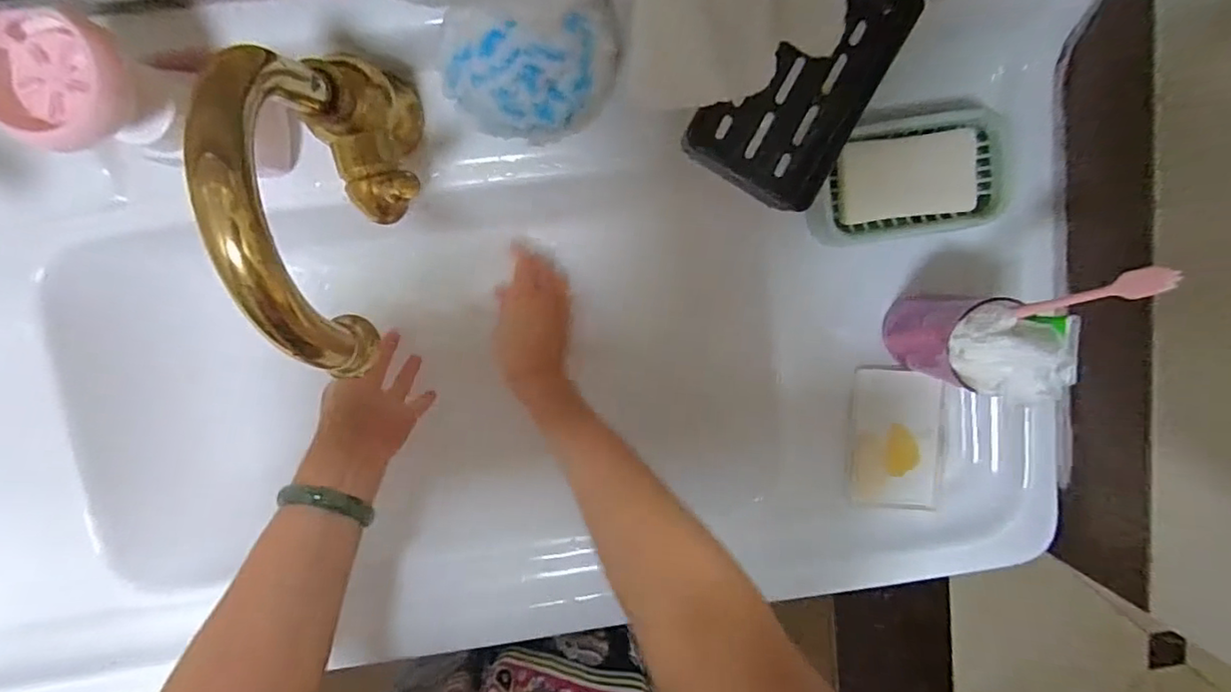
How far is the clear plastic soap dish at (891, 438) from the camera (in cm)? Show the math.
Edges: (894, 367), (894, 508)
True size ~ 12.0 cm
Apparent size = 508 - 367 = 141 px
Focal length ~ 580 px
Depth = focal length * true size / apparent size = 580 * 12.0 / 141 = 49.4 cm
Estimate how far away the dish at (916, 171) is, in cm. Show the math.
Edges: (805, 217), (1004, 191)
True size ~ 15.1 cm
Apparent size = sqrt((1004 - 805)**2 + (217 - 191)**2) = 201 px
Depth = focal length * true size / apparent size = 580 * 15.1 / 201 = 43.6 cm
